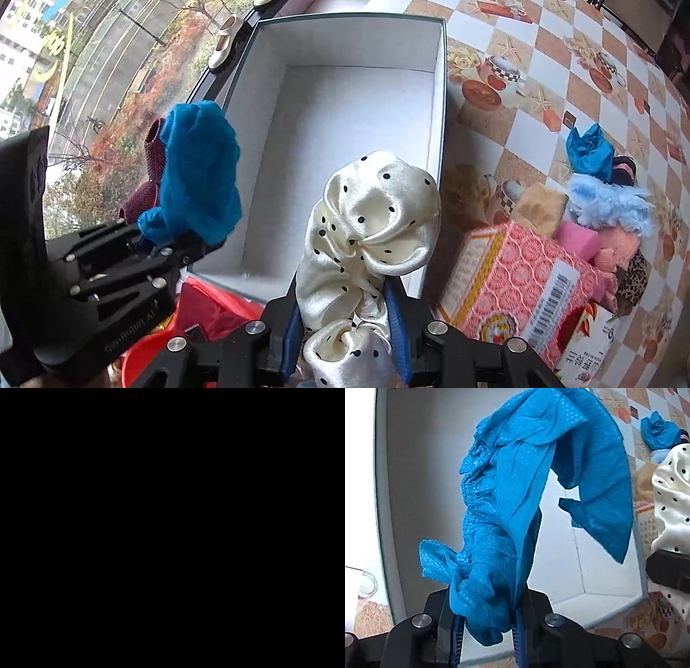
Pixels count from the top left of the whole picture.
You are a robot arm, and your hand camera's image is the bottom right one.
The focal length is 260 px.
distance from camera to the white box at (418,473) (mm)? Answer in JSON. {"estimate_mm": 244}
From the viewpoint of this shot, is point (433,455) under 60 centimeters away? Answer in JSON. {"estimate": true}
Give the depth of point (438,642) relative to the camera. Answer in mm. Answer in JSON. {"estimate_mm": 71}
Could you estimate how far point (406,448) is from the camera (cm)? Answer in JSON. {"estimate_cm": 24.2}
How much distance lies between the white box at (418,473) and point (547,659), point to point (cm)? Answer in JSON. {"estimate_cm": 22.7}
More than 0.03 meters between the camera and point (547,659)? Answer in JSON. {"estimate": true}
